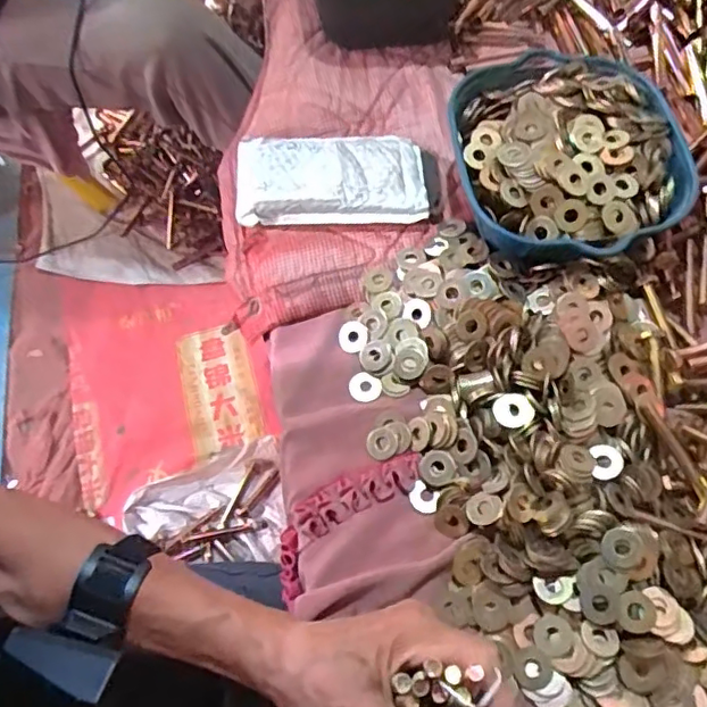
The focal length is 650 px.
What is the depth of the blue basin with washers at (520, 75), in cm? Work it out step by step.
Opposite edges: (453, 153), (691, 153)
Actual size ≈ 19.9 cm
Size in pixels = 691 - 453 = 238 px
Depth = focal length × actual size / size in pixels = 650 × 19.9 / 238 = 54.3 cm
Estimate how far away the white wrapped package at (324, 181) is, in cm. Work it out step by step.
Opposite edges: (236, 183), (437, 180)
Actual size ≈ 17.9 cm
Size in pixels = √((437 - 236)² + (183 - 180)²) = 201 px
Depth = focal length × actual size / size in pixels = 650 × 17.9 / 201 = 57.9 cm
